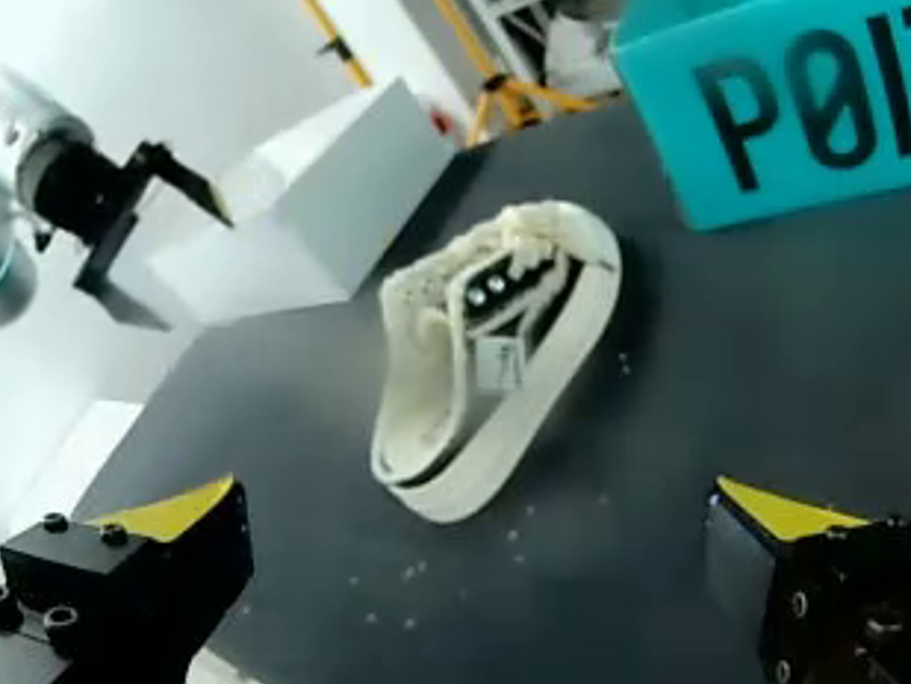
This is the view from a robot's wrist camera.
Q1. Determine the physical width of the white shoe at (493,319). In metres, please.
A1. 0.135 m.

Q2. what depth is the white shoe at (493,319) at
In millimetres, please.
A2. 378 mm.

